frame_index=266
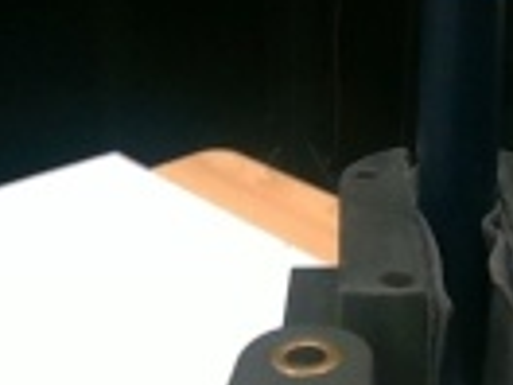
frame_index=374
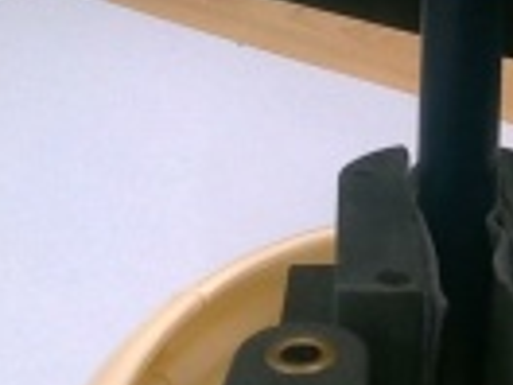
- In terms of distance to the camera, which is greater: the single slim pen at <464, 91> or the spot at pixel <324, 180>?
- the spot at pixel <324, 180>
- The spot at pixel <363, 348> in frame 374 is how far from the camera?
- 7.1 cm
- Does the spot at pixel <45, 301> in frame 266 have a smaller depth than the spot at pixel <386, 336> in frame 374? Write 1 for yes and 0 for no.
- 0
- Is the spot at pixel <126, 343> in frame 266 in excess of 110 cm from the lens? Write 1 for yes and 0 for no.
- 0
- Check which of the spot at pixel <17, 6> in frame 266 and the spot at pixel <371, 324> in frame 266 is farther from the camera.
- the spot at pixel <17, 6> in frame 266
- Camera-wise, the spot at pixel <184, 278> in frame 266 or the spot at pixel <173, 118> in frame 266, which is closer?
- the spot at pixel <184, 278> in frame 266
